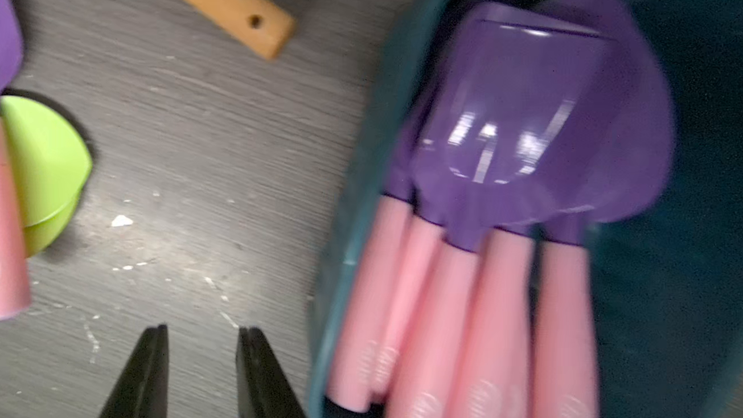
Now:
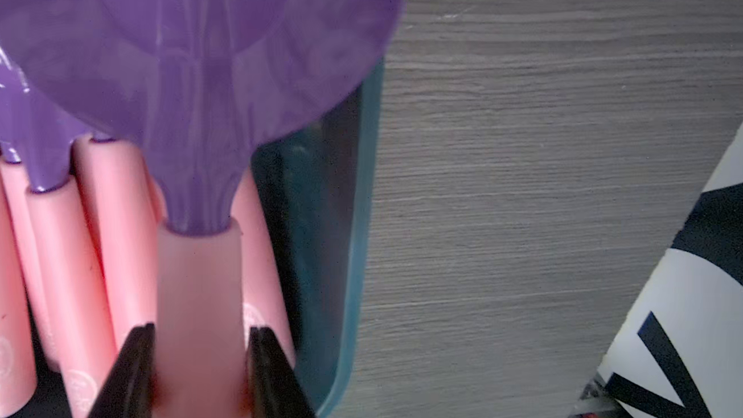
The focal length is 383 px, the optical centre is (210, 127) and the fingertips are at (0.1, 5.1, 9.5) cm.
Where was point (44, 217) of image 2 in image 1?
[452, 267]
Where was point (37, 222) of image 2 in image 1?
[442, 269]
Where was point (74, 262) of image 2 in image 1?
[457, 311]
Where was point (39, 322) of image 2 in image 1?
[379, 347]
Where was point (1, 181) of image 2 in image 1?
[406, 231]
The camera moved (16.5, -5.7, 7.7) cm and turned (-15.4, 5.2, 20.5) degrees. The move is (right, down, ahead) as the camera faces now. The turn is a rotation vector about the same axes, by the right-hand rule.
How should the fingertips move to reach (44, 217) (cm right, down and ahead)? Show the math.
Match in image 1: (452, 267)
Lens distortion: small
Corrected for the turn = (452, 267) rotated by (15.4, -5.2, -20.5) degrees = (413, 78)
Disparity in x = 413 - 44 = 369 px
Pixels from centre = 413 - 210 = 203 px
Depth = (focal length · move right - pixels from centre · move ahead) / disparity = (383 · 16.5 - 203 · 7.7) / 369 = (6319.5 - 1563.1) / 369 = 4756.4 / 369 = 12.9 cm
Right of the camera ≈ -5.6 cm
Down from the camera ≈ 2.8 cm
From the fingertips = (right, down, depth) - fingertips = (-5.6, 2.8, 12.9) - (0.1, 5.1, 9.5) = (-5.7, -2.3, 3.4) cm
Between the fingers? no
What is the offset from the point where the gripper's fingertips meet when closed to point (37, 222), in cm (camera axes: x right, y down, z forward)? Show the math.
Match in image 1: (442, 269)
Lens distortion: small
Corrected for the turn = (442, 269) rotated by (15.4, -5.2, -20.5) degrees = (405, 83)
Disparity in x = 405 - 37 = 368 px
Pixels from centre = 405 - 210 = 195 px
Depth = (focal length · move right - pixels from centre · move ahead) / disparity = (383 · 16.5 - 195 · 7.7) / 368 = (6319.5 - 1501.5) / 368 = 4818 / 368 = 13.1 cm
Right of the camera ≈ -5.9 cm
Down from the camera ≈ 3.0 cm
From the fingertips = (right, down, depth) - fingertips = (-5.9, 3.0, 13.1) - (0.1, 5.1, 9.5) = (-6.0, -2.1, 3.6) cm
Between the fingers? no
